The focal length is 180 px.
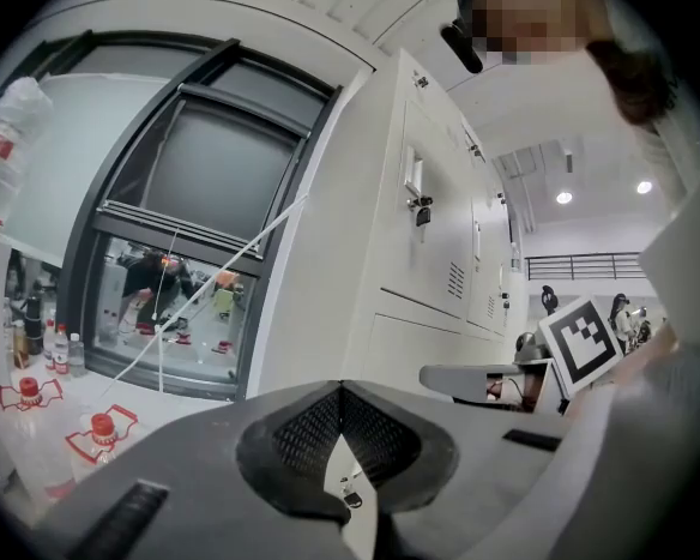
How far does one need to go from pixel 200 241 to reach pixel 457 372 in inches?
36.19

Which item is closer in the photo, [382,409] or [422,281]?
[382,409]

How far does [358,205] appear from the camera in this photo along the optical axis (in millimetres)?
258

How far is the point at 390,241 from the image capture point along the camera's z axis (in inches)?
9.07

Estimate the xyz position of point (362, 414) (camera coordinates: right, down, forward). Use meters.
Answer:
(0.007, 0.070, 0.081)

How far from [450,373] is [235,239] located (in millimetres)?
875

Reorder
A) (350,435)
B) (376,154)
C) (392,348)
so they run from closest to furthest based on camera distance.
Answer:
(350,435) < (392,348) < (376,154)

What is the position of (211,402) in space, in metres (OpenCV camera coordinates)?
(-0.621, 0.550, 0.585)

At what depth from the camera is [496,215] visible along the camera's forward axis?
63.1 cm

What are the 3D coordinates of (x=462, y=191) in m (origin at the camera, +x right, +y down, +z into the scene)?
(0.286, -0.227, 0.400)

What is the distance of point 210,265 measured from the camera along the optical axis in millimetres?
693

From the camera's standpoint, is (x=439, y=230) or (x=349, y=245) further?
(x=439, y=230)

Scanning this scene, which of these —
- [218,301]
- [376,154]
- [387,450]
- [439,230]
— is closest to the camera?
[387,450]

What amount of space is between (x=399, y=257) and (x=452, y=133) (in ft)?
1.706

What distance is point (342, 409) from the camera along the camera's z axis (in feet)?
0.315

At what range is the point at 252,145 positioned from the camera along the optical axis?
81.9 cm

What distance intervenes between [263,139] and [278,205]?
18.82 inches

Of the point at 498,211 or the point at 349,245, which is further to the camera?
the point at 498,211

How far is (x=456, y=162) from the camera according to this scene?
0.405 m

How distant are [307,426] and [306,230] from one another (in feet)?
1.516

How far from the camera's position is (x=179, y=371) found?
64.1 centimetres

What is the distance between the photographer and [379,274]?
8.56 inches

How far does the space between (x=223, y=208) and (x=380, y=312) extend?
92.2 centimetres
